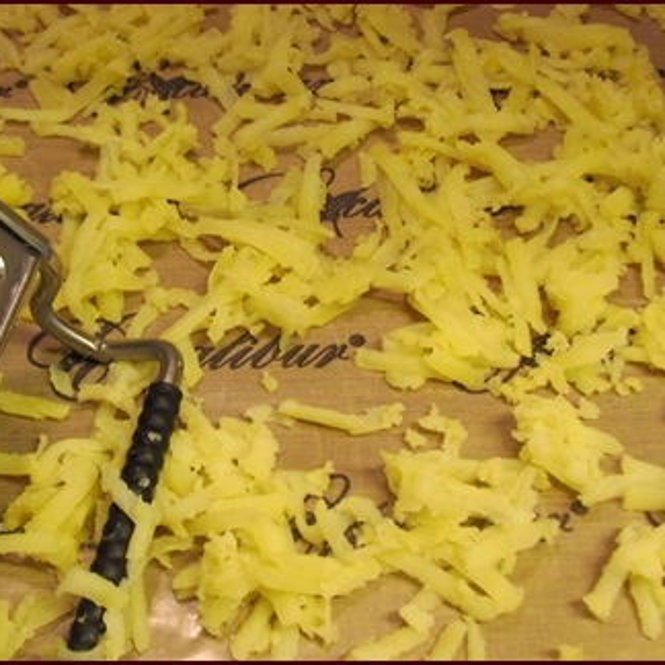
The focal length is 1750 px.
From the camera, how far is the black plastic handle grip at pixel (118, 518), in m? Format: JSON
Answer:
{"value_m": 0.50}
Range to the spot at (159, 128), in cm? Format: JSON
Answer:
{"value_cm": 61}
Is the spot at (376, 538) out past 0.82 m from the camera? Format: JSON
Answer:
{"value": false}
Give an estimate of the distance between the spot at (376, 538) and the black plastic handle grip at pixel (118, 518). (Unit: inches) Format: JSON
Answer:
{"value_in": 3}
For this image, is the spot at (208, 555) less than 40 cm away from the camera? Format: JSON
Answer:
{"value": false}
